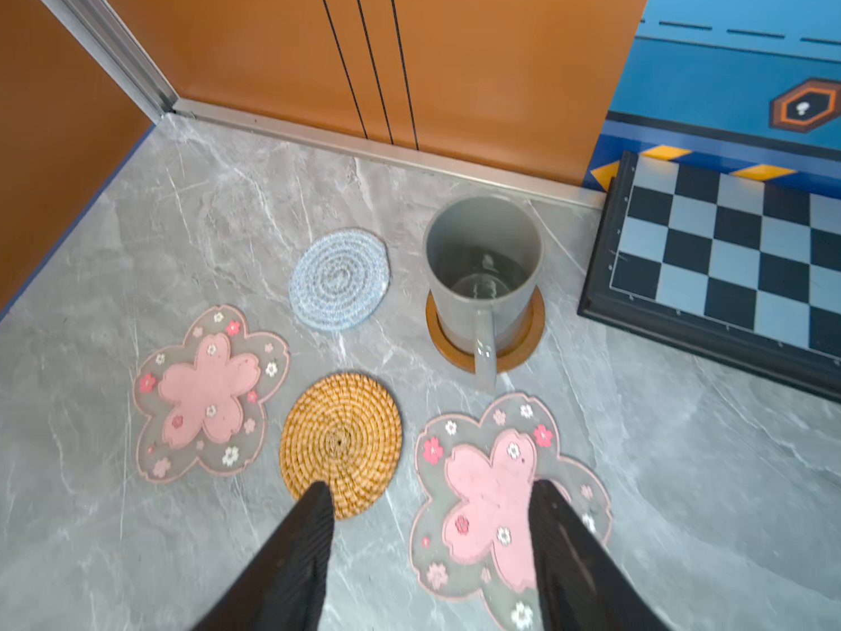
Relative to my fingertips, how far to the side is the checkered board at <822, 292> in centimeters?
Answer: 30.7 cm right
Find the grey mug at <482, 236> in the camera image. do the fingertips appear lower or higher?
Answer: lower
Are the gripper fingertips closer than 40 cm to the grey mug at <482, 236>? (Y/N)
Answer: Y
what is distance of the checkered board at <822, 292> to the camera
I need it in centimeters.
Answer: 29.8 cm
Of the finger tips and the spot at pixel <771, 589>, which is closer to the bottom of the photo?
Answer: the spot at pixel <771, 589>
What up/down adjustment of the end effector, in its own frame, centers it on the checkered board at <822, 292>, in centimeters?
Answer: 4.9 cm down
